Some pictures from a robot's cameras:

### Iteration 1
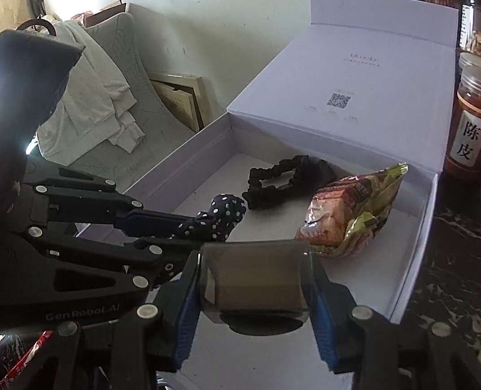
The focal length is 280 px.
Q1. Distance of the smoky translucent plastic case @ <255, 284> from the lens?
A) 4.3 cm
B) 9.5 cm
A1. B

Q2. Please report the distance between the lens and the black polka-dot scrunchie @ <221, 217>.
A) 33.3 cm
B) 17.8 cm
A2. B

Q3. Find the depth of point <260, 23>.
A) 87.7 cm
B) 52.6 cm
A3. B


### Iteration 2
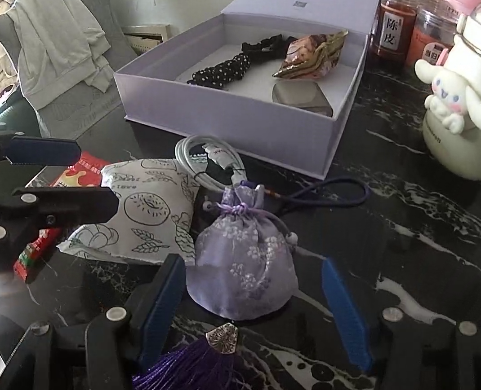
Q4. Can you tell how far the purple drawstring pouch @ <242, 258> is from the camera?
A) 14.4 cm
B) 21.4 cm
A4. A

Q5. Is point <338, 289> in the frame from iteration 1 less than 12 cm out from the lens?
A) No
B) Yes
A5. B

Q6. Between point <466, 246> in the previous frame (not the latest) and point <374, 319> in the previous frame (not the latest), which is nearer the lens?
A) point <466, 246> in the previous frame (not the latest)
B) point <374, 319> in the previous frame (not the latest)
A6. B

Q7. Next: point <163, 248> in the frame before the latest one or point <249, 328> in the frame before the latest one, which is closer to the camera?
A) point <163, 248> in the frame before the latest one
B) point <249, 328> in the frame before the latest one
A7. B

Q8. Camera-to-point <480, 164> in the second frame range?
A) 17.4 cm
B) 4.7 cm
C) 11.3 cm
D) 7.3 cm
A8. A

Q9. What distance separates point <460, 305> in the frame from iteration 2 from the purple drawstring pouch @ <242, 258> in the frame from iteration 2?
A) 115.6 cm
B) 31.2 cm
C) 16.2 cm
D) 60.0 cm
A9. C

